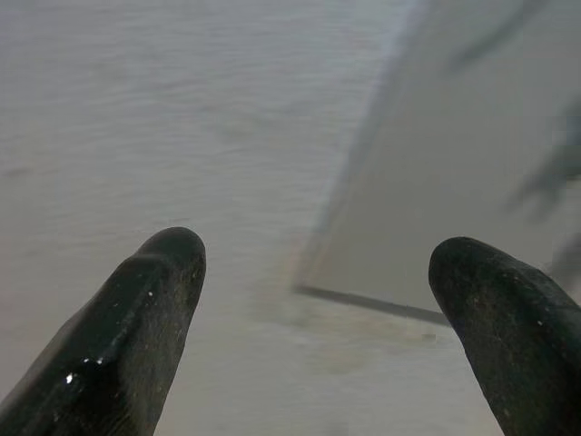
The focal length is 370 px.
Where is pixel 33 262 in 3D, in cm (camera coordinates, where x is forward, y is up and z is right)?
(16.0, -2.0, -11.2)

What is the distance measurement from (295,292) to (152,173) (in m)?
0.091

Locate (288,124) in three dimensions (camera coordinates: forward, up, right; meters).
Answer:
(0.152, 0.038, -0.001)

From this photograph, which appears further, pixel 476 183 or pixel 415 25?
pixel 476 183

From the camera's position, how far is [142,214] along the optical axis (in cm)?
15.9

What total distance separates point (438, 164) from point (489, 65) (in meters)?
0.045

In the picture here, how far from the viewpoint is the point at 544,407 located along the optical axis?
61 mm

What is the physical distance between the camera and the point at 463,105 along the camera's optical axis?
0.158 meters

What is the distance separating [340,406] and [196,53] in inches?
8.83

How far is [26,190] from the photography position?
0.146 meters

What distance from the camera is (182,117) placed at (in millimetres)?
144

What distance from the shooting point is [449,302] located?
0.303 feet

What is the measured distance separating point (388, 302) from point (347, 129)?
0.103m

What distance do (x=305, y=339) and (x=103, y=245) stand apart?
0.382ft

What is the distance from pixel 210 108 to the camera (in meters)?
0.144

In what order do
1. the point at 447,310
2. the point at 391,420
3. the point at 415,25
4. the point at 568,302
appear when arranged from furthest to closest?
the point at 391,420, the point at 415,25, the point at 447,310, the point at 568,302

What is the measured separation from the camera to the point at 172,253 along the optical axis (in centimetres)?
8.3

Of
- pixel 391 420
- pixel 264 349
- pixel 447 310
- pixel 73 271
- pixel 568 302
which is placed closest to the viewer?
pixel 568 302

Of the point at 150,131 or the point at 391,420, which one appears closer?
the point at 150,131

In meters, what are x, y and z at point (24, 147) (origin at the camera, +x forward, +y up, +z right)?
(0.139, 0.026, -0.100)

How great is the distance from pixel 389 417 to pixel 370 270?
13.3cm

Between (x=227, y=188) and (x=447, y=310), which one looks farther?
(x=227, y=188)

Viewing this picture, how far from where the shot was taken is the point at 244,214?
0.546 feet
